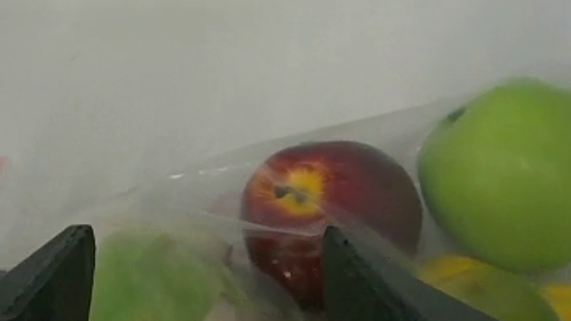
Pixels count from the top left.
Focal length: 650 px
**Question:** Suppose a camera move to centre the green apple at (525,169) is too small. Which side of centre will the green apple at (525,169) still be on, left or right?
**Answer:** right

**Question:** Taking x as the pixel column, increasing rightward, which object would argmin over x return: the red apple at (317,184) or the green apple at (525,169)?
**Answer:** the red apple

